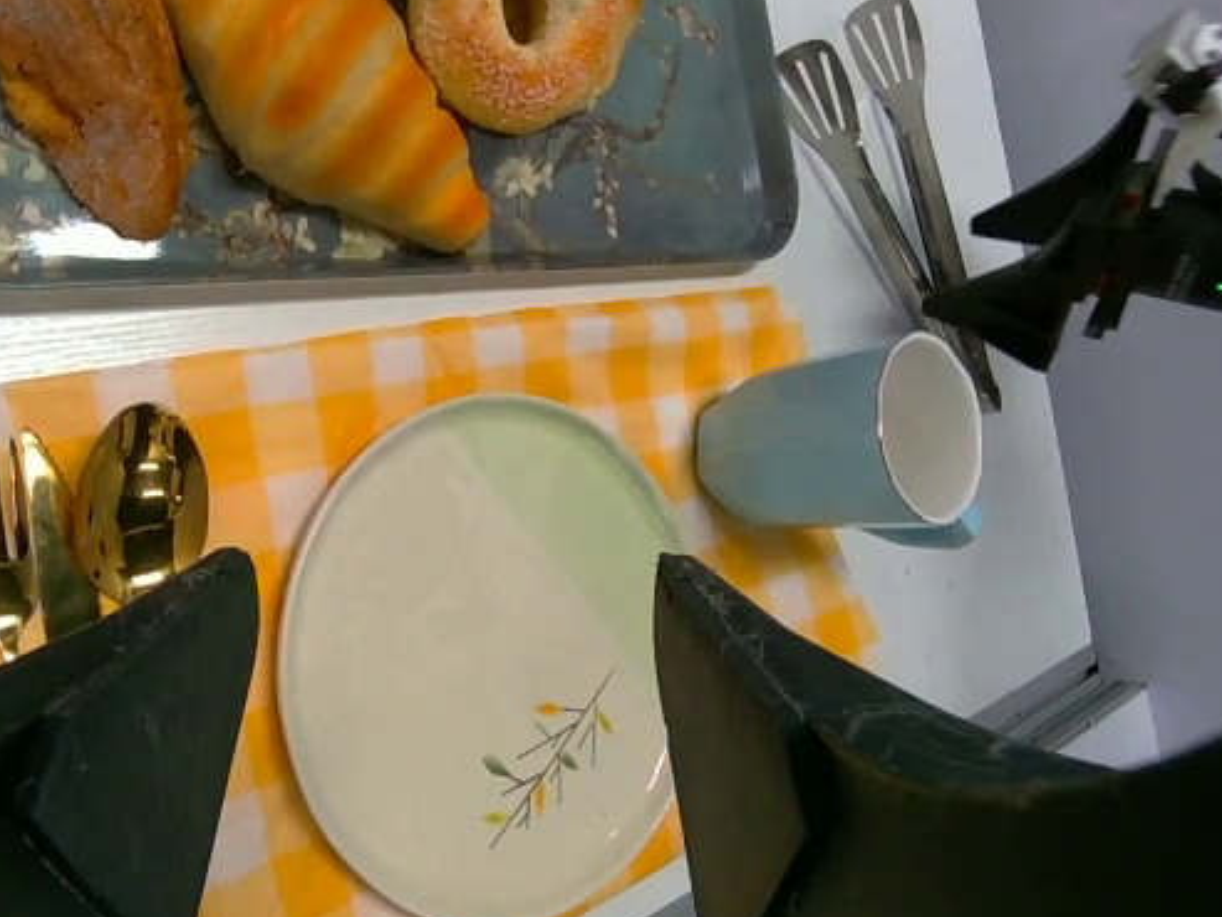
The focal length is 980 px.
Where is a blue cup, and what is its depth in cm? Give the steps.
Pixel: (856, 437)
Opposite edges: (697, 439), (980, 439)
Span in pixels = 980 - 697 = 283 px
True span ≈ 12.6 cm
Depth = focal length × true span / span in pixels = 980 × 12.6 / 283 = 43.6 cm
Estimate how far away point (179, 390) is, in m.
0.33
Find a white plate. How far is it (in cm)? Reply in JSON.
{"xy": [469, 603], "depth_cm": 39.0}
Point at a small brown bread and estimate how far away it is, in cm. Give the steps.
Pixel: (73, 35)
Opposite edges: (21, 121), (173, 42)
Span in pixels = √((173 - 21)² + (121 - 42)²) = 171 px
True span ≈ 5.6 cm
Depth = focal length × true span / span in pixels = 980 × 5.6 / 171 = 32.1 cm
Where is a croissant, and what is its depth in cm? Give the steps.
Pixel: (311, 78)
Opposite edges: (221, 133), (406, 32)
Span in pixels = √((406 - 221)² + (133 - 32)²) = 211 px
True span ≈ 7.5 cm
Depth = focal length × true span / span in pixels = 980 × 7.5 / 211 = 34.8 cm
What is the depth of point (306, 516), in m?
0.35
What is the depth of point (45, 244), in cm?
31.4
